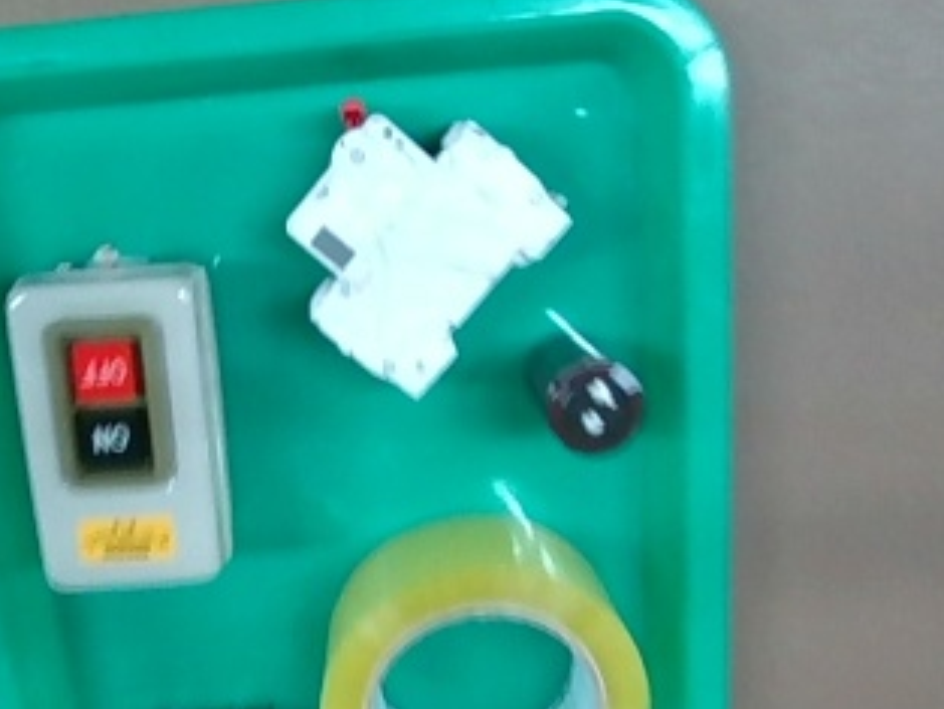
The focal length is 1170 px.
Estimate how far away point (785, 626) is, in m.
0.437
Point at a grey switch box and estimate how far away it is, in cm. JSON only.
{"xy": [113, 426], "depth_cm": 35.4}
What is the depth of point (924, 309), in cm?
39.9
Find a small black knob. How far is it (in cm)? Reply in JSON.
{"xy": [592, 399], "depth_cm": 35.8}
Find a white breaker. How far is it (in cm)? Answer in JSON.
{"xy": [423, 251], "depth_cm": 35.7}
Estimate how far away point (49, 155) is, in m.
0.377
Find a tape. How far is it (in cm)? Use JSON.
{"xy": [481, 692], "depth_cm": 44.5}
